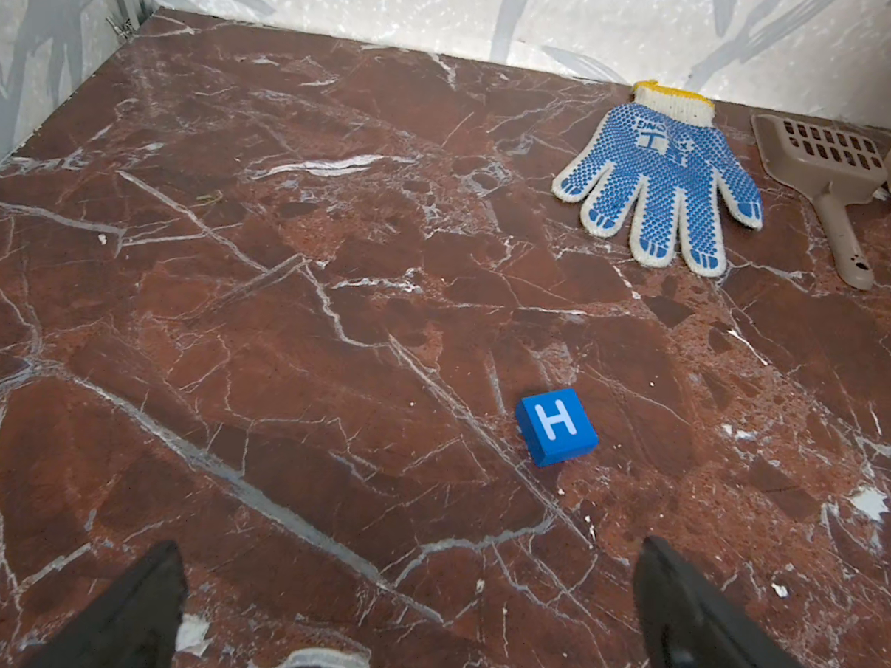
Input: Measuring distance in pixels from the image's bottom edge, which of the blue cube near (x=558, y=431) or the blue dotted glove is closer?
Output: The blue cube.
Input: If the robot shifts sideways to the camera's left, does it go away from or toward the blue dotted glove?
Output: Away from.
Input: Suppose the planner flips the frame vertically. Which side, right or left, holds the blue dotted glove?
Output: Right.
Input: If a depth image from this camera shows near things brighter, would the blue cube near (x=558, y=431) appear brighter than the blue dotted glove?
Output: Yes.
